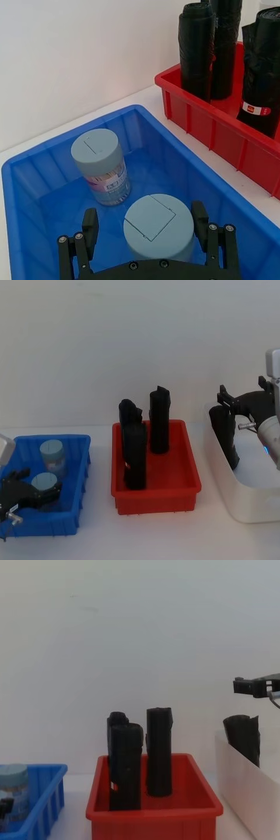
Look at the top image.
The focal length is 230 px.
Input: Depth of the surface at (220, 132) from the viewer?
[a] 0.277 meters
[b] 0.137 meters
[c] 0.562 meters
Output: [a]
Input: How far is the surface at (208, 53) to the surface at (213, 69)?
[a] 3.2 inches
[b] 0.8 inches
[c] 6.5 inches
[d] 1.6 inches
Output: [a]
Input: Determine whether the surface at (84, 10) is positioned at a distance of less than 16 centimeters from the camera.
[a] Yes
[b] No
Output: [b]
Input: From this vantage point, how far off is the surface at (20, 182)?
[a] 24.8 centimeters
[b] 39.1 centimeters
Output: [a]
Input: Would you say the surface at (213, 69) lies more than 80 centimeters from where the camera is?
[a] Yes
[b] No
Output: [b]
